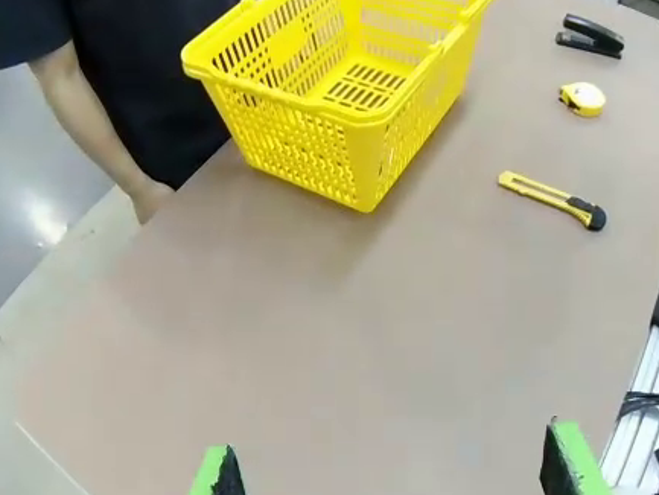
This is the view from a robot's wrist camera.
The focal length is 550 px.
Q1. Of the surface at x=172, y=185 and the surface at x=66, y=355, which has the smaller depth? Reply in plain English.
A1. Of the surface at x=172, y=185 and the surface at x=66, y=355, the camera is closer to the surface at x=66, y=355.

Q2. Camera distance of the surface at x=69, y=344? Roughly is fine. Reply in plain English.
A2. The depth of the surface at x=69, y=344 is 59 cm.

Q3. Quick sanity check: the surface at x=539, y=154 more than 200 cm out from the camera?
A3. no

